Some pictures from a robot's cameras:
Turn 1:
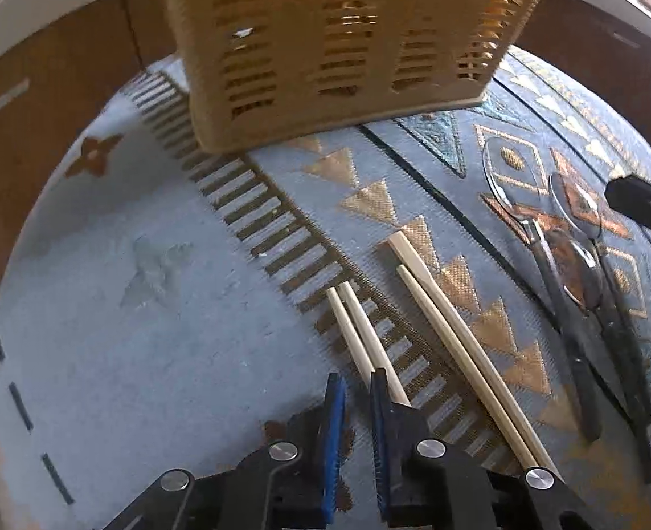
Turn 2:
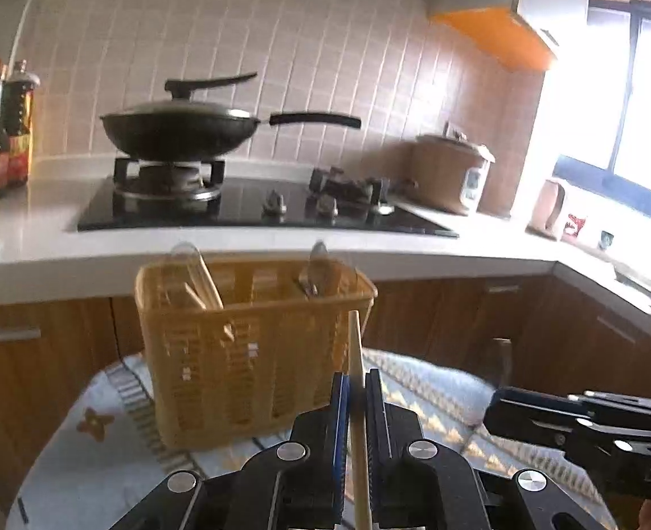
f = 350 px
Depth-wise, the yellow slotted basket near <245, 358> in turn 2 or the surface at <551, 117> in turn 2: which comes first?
the yellow slotted basket near <245, 358> in turn 2
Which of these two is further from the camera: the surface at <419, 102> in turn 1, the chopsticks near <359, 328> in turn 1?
the surface at <419, 102> in turn 1
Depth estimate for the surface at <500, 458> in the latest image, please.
roughly 30.0 cm
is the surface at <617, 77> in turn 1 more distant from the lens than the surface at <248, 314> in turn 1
yes
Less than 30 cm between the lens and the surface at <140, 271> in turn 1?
yes
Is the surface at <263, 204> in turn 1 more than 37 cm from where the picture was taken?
no
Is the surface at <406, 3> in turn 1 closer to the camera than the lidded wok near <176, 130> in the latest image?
yes
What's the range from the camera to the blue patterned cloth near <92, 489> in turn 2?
roughly 19.2 cm
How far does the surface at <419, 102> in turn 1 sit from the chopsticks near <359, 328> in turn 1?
roughly 13.8 cm
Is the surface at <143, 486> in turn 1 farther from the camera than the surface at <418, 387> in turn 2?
no
